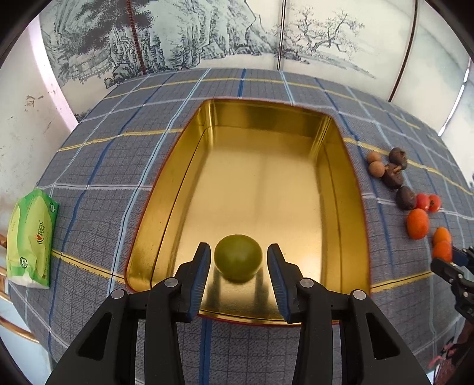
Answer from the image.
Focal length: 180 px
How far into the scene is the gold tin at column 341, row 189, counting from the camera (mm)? about 177 millimeters
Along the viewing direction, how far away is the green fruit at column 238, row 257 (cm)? about 12.6 centimeters
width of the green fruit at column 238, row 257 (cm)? about 3.8 centimeters
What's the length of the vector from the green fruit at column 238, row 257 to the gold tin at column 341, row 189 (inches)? about 5.3 inches
